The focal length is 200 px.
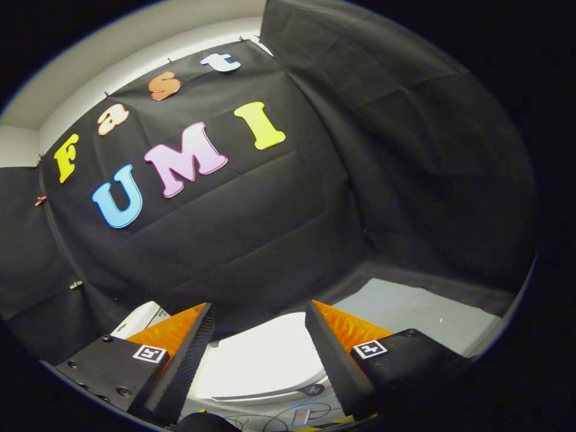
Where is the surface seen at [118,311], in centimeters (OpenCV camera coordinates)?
(-103.3, 69.1, 73.2)

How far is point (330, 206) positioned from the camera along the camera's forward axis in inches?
39.21

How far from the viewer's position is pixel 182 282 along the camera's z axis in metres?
0.836

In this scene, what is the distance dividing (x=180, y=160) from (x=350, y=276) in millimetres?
1193

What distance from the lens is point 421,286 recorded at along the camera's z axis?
815 millimetres

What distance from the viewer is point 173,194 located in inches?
31.92

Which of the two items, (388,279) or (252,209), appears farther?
(388,279)

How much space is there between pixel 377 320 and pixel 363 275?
0.389 metres

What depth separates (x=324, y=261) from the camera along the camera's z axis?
1.023 meters

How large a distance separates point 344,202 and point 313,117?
1.814 ft

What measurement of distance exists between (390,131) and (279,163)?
1.772ft

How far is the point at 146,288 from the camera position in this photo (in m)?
0.777

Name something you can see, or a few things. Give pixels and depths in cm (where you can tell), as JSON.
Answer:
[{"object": "small dark round tag", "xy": [312, 390]}, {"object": "small box", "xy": [299, 415]}, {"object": "pale grey floor", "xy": [410, 312], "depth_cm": 68.4}]

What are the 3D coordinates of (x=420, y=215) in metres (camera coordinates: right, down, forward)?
(0.604, -0.012, 0.744)

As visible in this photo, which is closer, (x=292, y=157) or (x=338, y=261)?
(x=292, y=157)

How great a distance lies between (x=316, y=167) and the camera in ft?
3.155

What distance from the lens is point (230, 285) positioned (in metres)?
0.900
